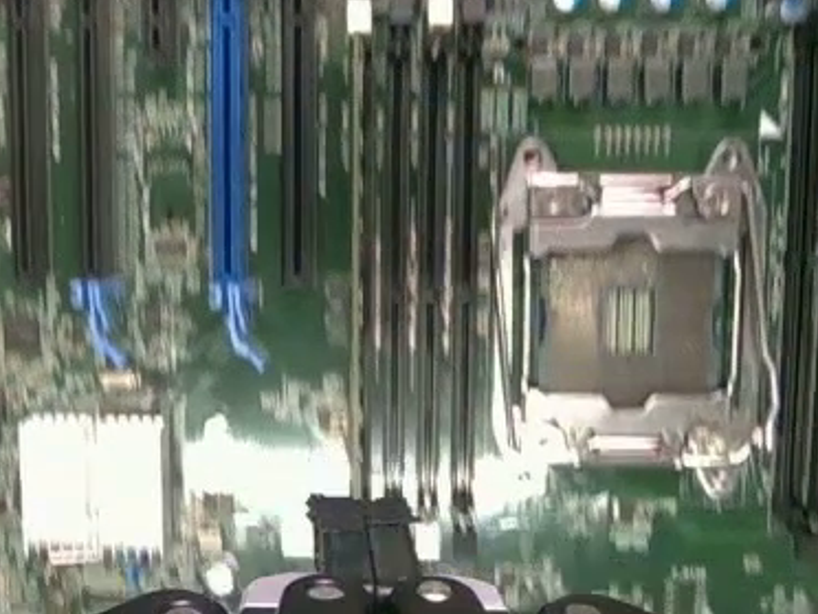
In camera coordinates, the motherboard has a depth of 25.2 centimeters.
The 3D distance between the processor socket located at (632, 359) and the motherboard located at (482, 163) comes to 7.2 centimeters.
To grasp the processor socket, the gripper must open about 7.6 centimeters.
